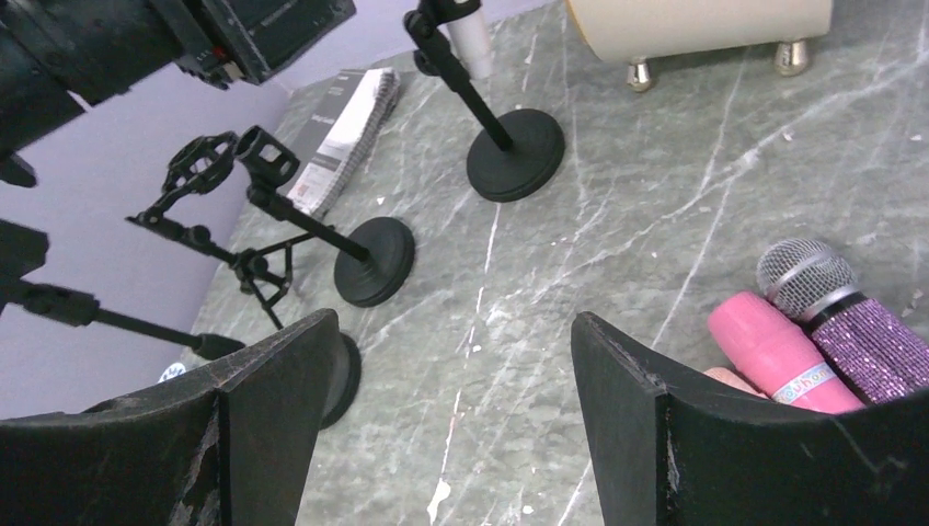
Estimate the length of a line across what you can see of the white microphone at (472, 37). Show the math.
True span ≈ 3.2 cm
Opposite edges: (453, 43), (488, 33)
Span in the image = √((488 - 453)² + (43 - 33)²) = 36 px
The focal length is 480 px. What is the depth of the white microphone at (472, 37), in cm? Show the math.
Depth = focal length · true span / span in the image = 480 · 3.2 / 36 = 42.7 cm
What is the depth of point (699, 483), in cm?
6.6
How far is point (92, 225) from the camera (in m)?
0.639
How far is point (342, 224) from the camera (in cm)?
63.2
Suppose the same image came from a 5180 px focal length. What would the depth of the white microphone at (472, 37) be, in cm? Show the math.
Depth = focal length · true span / span in the image = 5180 · 3.2 / 36 = 460.4 cm
